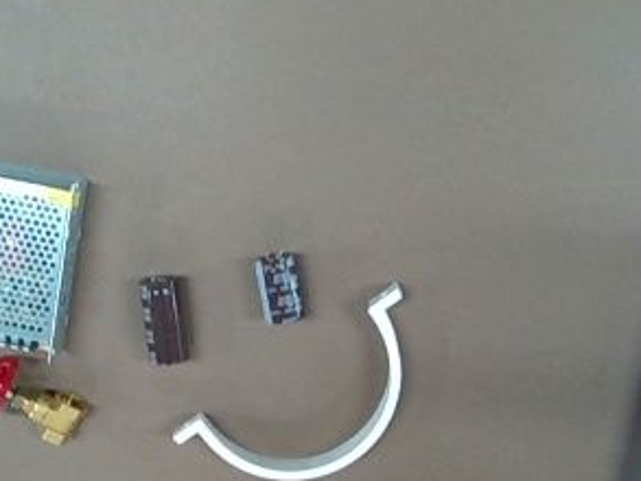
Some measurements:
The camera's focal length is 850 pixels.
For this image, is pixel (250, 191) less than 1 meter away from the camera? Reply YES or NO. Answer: YES
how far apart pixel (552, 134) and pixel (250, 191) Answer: Approx. 0.214 meters
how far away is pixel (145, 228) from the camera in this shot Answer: Approx. 0.615 meters
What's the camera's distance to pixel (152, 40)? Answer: Approx. 0.598 meters
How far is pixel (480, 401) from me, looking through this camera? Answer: Approx. 0.631 meters
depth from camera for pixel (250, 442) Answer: Approx. 0.637 meters
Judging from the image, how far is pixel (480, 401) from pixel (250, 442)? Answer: Approx. 0.177 meters
